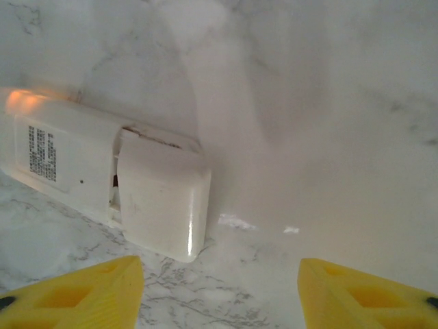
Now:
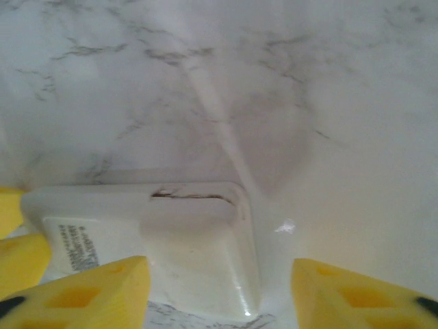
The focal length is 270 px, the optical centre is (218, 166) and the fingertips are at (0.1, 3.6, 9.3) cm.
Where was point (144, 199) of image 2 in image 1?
[115, 128]
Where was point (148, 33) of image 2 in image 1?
out of view
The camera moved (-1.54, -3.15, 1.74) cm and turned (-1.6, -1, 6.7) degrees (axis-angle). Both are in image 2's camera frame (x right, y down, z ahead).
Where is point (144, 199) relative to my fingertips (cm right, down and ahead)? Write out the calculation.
Match in image 1: (115, 128)
Lens distortion: small
With the camera's turn undone = (115, 128) rotated by (1.6, 1, -6.7) degrees = (116, 133)
Disparity in y = 133 - 199 = -66 px
Pixels from centre = 133 - 166 = -33 px
Depth = (focal length · move down - pixels from centre · move ahead) / disparity = (270 · (-3.15) - (-33) · 1.74) / (-66) = (-850.5 - (-57.42)) / (-66) = -793.08 / (-66) = 12.0 cm
Right of the camera = (x - centre x) · depth / focal length = (144 - 218) · 12.0 / 270 = -3.3 cm
Down from the camera = (y - centre y) · depth / focal length = (199 - 166) · 12.0 / 270 = 1.5 cm
Offset = (right, down, depth) - fingertips = (-3.3, 1.5, 12.0) - (0.1, 3.6, 9.3) = (-3.4, -2.1, 2.7) cm
Between the fingers? no
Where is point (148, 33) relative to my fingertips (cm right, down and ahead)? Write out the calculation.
Match in image 1: out of view, so can't triangulate
Depth ≈ 10.4 cm
Right of the camera = (x - centre x) · depth / focal length = (148 - 218) · 10.4 / 270 = -2.7 cm
Down from the camera = (y - centre y) · depth / focal length = (33 - 166) · 10.4 / 270 = -5.1 cm
Offset = (right, down, depth) - fingertips = (-2.7, -5.1, 10.4) - (0.1, 3.6, 9.3) = (-2.8, -8.7, 1.1) cm
Between the fingers? no
